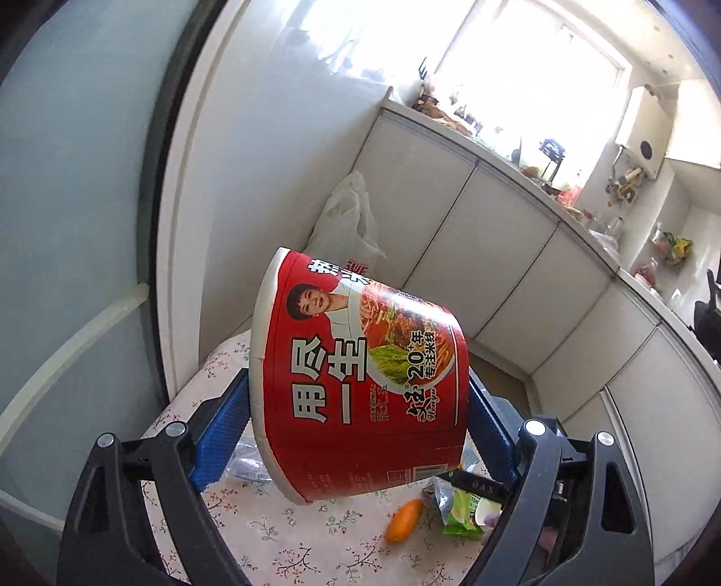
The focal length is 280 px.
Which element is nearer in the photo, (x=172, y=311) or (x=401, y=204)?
(x=172, y=311)

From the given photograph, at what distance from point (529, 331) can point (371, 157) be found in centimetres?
101.2

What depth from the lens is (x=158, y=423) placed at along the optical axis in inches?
10.43

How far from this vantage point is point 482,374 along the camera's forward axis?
1143 millimetres

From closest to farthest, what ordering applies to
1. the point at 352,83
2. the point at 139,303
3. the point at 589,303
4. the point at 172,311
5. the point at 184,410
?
the point at 139,303 < the point at 172,311 < the point at 184,410 < the point at 352,83 < the point at 589,303

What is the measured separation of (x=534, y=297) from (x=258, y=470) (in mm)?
1167

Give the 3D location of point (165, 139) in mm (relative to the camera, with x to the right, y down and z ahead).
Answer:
(-136, -114, 140)

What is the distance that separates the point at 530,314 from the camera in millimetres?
1048

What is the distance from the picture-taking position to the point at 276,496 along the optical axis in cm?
27.2

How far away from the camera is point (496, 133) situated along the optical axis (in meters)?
1.226

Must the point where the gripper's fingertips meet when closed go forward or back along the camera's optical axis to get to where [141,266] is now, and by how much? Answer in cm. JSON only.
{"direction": "forward", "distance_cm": 6.4}

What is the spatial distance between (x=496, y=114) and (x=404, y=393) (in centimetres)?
172.9

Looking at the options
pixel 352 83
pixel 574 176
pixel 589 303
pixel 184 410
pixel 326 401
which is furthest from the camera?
pixel 574 176

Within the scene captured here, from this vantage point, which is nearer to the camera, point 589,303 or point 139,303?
point 139,303

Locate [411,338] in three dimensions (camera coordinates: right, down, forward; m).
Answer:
(0.022, 0.016, 0.106)

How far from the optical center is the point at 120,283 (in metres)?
0.176

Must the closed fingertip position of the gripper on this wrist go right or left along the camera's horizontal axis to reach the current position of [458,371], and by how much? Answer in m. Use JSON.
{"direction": "right", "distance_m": 0.042}

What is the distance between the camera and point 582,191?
1156mm

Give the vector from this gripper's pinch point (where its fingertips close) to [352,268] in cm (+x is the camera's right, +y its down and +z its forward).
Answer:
(-0.9, -13.8, 83.3)

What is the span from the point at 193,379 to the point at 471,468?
1.566ft

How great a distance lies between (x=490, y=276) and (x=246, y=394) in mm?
1116

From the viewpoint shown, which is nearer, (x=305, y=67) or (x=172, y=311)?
(x=172, y=311)

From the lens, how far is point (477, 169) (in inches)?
34.17

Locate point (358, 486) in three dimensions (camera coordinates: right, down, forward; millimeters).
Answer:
(1, 80, 98)

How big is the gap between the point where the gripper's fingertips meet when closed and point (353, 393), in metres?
0.037

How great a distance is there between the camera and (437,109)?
1164mm

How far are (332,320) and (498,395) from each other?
1.245 metres
